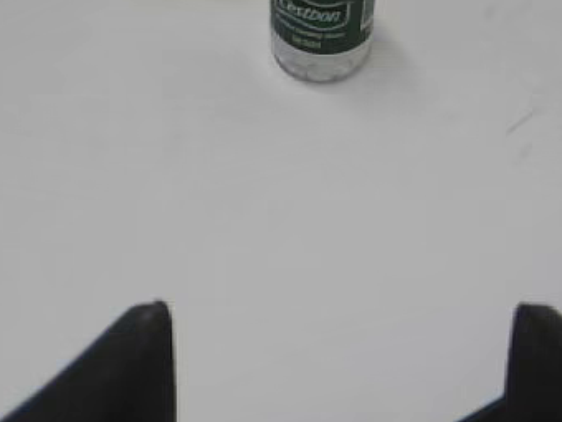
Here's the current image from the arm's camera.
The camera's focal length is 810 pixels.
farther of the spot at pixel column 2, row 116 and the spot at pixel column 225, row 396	the spot at pixel column 2, row 116
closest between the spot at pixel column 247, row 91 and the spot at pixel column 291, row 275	the spot at pixel column 291, row 275
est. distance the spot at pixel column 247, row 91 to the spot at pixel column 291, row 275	12.1 centimeters
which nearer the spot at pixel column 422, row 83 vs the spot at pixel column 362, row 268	the spot at pixel column 362, row 268
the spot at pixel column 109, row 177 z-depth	42.9 centimeters
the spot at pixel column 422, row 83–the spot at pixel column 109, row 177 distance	18.4 centimeters
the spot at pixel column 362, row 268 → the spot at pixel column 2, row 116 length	21.4 centimeters
